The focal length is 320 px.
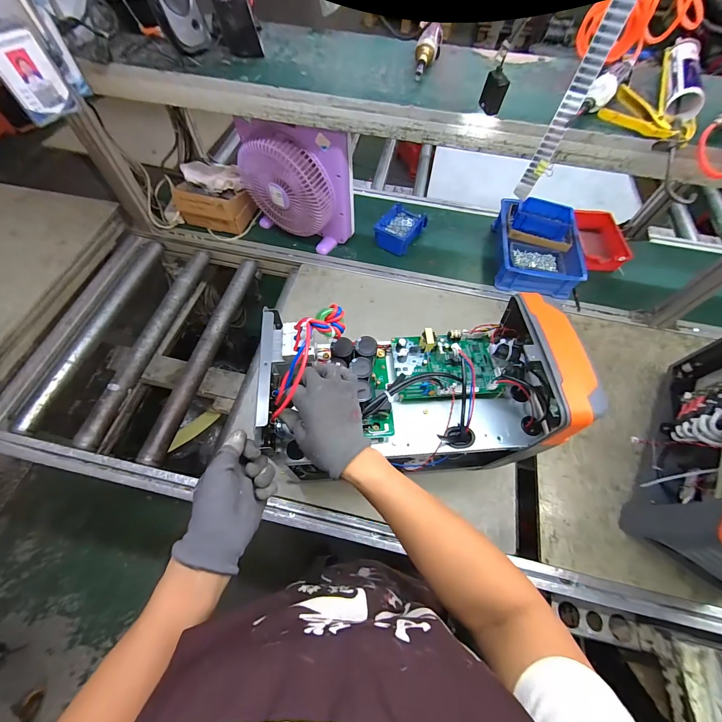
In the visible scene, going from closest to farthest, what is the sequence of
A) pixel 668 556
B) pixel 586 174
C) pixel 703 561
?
pixel 703 561, pixel 668 556, pixel 586 174

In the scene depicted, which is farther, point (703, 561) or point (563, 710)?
point (703, 561)

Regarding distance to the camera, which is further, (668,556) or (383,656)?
(668,556)

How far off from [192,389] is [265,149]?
581mm

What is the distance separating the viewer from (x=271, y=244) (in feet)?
3.207

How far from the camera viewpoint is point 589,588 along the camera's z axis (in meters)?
0.603

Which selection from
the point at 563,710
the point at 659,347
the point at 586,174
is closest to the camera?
the point at 563,710

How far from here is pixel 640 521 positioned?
2.025ft

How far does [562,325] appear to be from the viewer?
455 millimetres

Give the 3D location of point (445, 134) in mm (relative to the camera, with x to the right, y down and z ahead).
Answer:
(159, -428, 605)

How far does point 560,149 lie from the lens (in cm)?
58.5

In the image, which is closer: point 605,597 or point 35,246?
point 605,597

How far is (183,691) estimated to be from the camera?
0.204 meters

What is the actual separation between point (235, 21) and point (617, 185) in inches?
47.95

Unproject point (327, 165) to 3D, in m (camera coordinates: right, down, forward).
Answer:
(-0.078, -0.455, 0.744)

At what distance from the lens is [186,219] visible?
963 mm

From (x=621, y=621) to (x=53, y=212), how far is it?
5.675 ft

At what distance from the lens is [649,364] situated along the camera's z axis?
2.711 feet

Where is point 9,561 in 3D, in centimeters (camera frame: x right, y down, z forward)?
(-134.5, 76.3, 124.8)

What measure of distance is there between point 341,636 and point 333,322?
31.0 cm

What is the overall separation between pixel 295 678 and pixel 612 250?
117.4 centimetres

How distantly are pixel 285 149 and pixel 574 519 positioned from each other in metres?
0.994

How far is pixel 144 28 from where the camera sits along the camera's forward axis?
2.186 ft
